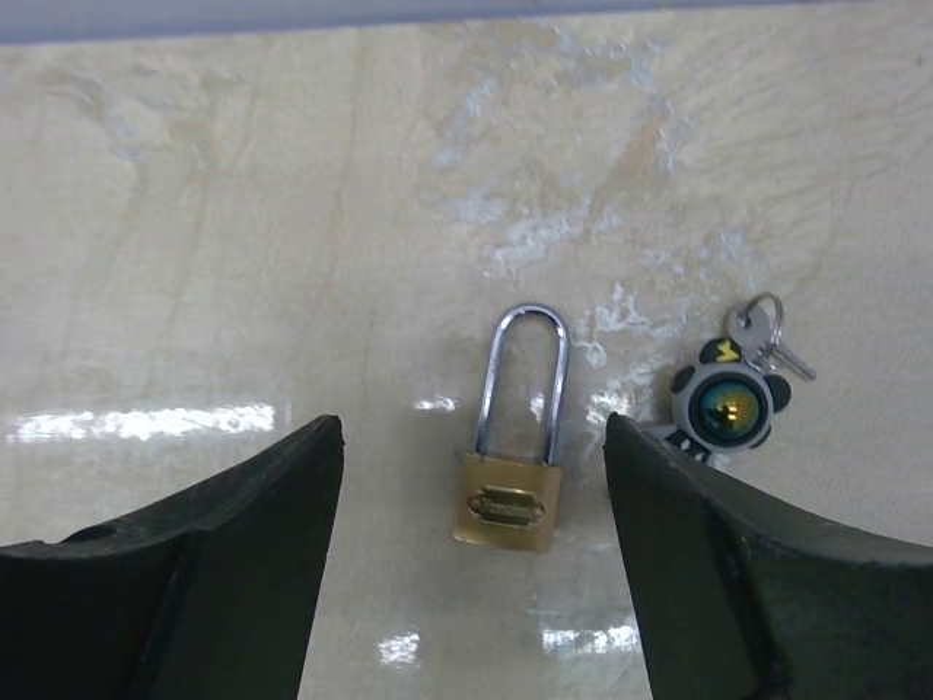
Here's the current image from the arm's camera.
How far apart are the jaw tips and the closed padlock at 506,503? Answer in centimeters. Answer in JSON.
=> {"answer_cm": 3.5}
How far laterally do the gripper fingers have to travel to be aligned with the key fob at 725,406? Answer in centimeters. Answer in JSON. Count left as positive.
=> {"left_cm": -7.1}
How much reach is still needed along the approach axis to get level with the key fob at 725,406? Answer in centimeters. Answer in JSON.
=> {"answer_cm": 1.1}
